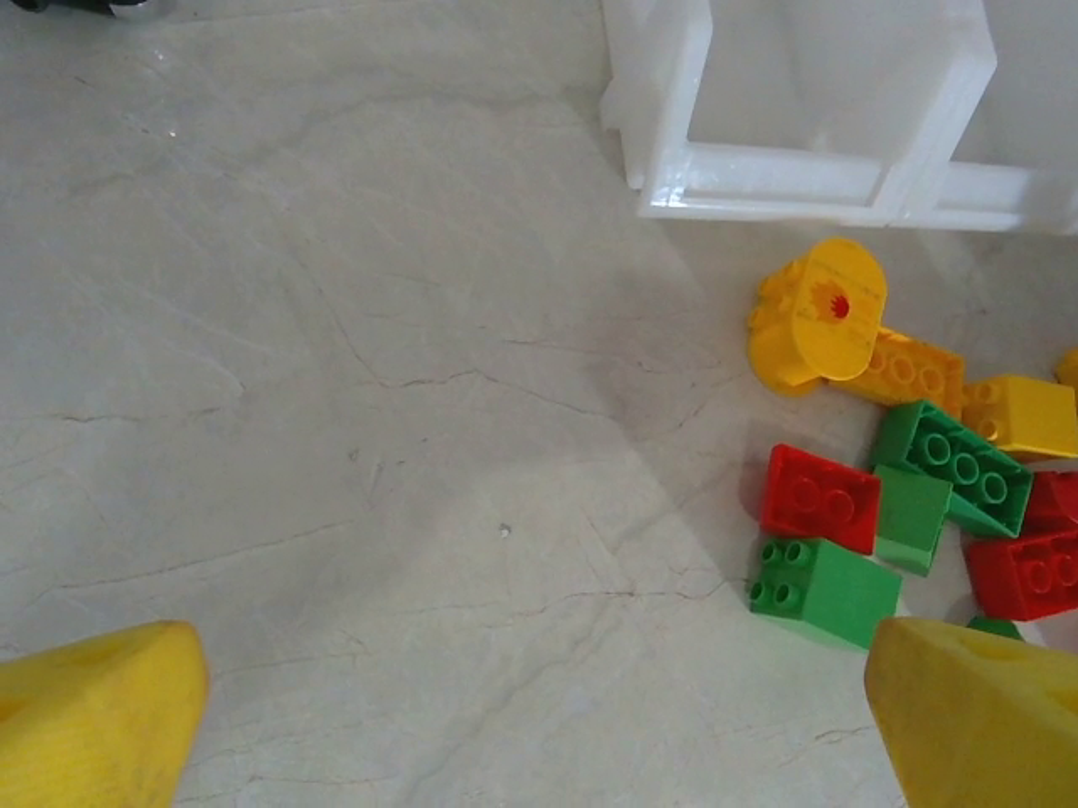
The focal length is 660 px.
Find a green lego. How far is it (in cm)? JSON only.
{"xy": [826, 590], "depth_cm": 23.7}
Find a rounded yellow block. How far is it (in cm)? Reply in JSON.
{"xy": [817, 315], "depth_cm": 26.2}
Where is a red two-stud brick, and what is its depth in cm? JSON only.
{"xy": [814, 497], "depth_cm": 25.5}
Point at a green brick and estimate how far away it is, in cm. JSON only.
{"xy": [915, 500], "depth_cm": 26.4}
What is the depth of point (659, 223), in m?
0.288
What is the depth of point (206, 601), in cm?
21.1
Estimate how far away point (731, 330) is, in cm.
28.7
